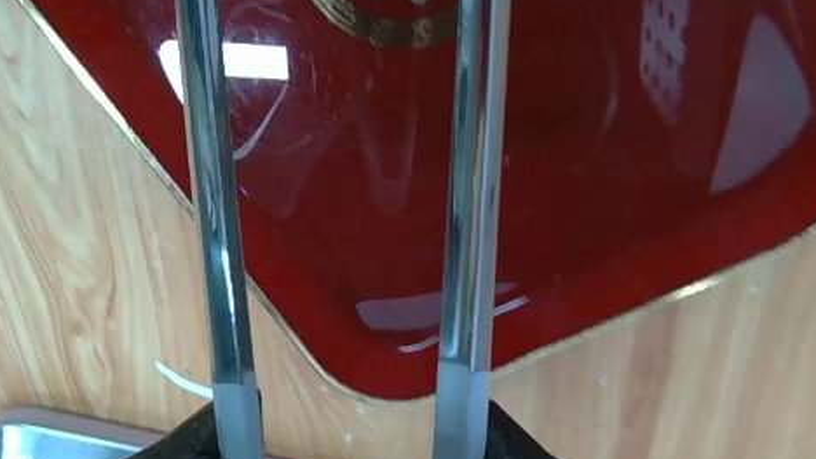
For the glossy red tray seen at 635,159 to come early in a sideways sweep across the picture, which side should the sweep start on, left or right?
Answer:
right
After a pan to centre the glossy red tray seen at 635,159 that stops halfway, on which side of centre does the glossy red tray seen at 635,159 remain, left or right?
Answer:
right
